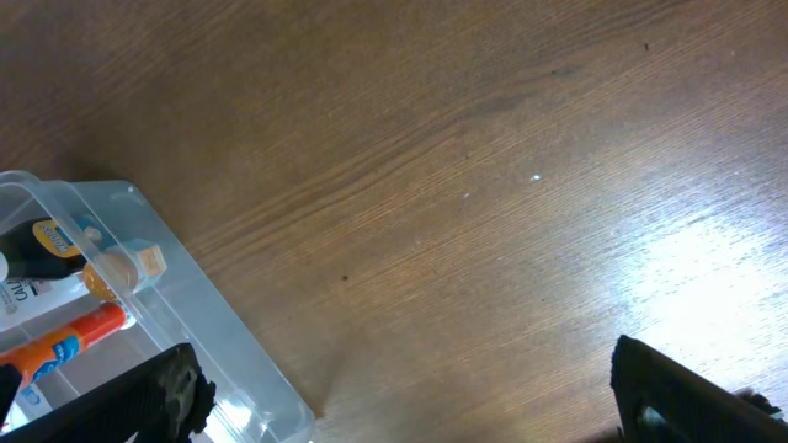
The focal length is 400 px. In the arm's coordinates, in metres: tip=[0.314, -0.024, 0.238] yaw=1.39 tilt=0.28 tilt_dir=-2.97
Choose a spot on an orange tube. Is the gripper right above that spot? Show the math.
Orange tube: pixel (37, 357)
Going straight down, the gripper lands at: (420, 212)
Gap right in the image: about -0.263 m
Gap up in the image: about -0.093 m
Image right, in the arm's axes = (cos(yaw), sin(yaw)) = (cos(1.39), sin(1.39)) = (0.180, 0.984)
Image up, in the arm's axes = (-sin(yaw), cos(yaw)) = (-0.984, 0.180)
Move = gap right * image right + gap up * image up = -0.263 * (0.180, 0.984) + (-0.093) * (-0.984, 0.180) = (0.044, -0.276) m
Goal = tip + move = (0.314, -0.024) + (0.044, -0.276) = (0.358, -0.300) m
Length of the move = sqrt(0.044^2 + (-0.276)^2) = 0.279 m
Lined up (within 0.02 m)? 0.279 >= 0.02, so no
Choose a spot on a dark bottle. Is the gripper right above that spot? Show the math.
Dark bottle: pixel (40, 254)
Going straight down, the gripper lands at: (420, 212)
Gap right in the image: about -0.290 m
Gap up in the image: about -0.029 m
Image right, in the arm's axes = (cos(yaw), sin(yaw)) = (cos(1.39), sin(1.39)) = (0.180, 0.984)
Image up, in the arm's axes = (-sin(yaw), cos(yaw)) = (-0.984, 0.180)
Move = gap right * image right + gap up * image up = -0.290 * (0.180, 0.984) + (-0.029) * (-0.984, 0.180) = (-0.024, -0.291) m
Goal = tip + move = (0.314, -0.024) + (-0.024, -0.291) = (0.290, -0.315) m
Length of the move = sqrt((-0.024)^2 + (-0.291)^2) = 0.292 m
Lined up (within 0.02 m)? 0.292 >= 0.02, so no
